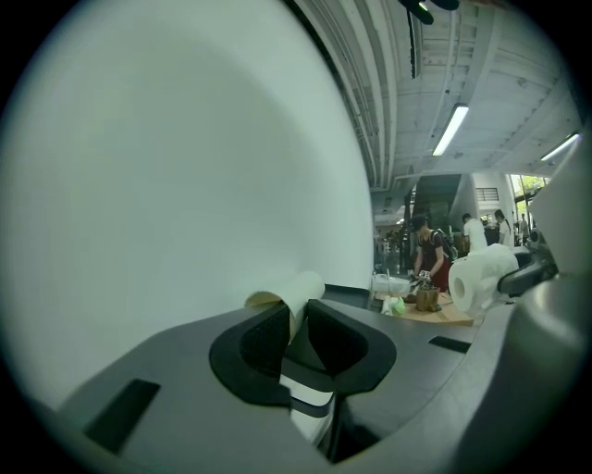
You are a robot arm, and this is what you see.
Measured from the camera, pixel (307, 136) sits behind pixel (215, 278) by 5.8 inches.
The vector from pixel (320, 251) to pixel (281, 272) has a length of 5.1 inches.
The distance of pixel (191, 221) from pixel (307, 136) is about 10.6 inches.
